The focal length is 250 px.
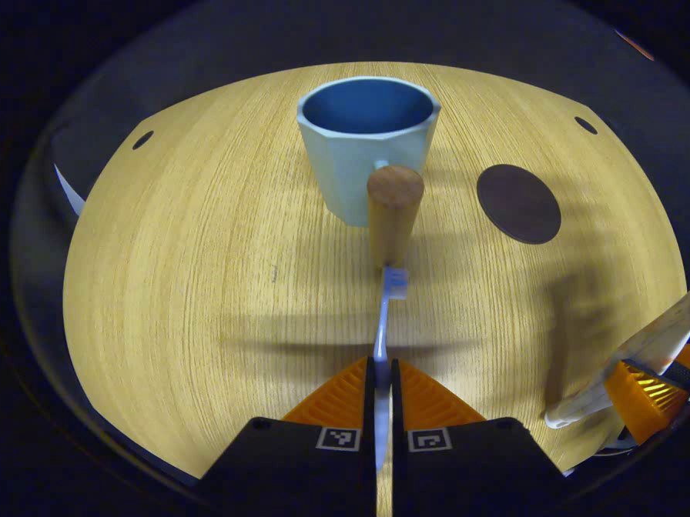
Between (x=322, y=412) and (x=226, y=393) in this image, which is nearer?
(x=322, y=412)

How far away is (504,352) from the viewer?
0.472ft

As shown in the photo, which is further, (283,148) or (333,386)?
(283,148)

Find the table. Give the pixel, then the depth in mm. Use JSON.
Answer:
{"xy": [197, 283], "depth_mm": 194}

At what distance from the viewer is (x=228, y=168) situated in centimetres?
23.7

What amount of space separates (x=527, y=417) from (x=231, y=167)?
0.400 m

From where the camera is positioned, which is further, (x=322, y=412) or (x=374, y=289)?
(x=374, y=289)

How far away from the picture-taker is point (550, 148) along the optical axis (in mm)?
202

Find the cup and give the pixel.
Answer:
[367,148]

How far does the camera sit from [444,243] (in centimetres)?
17.9

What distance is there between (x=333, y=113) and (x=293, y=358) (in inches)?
7.56

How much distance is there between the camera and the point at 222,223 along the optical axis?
212mm

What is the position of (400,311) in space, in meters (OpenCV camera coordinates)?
(0.038, 0.042, 0.166)

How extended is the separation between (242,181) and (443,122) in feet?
0.755

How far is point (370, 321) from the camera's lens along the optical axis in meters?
0.167

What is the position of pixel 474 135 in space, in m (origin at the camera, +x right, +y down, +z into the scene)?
(0.138, -0.158, 0.214)

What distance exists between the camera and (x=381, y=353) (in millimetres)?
139

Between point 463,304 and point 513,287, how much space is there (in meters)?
0.047

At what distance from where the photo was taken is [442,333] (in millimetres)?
156
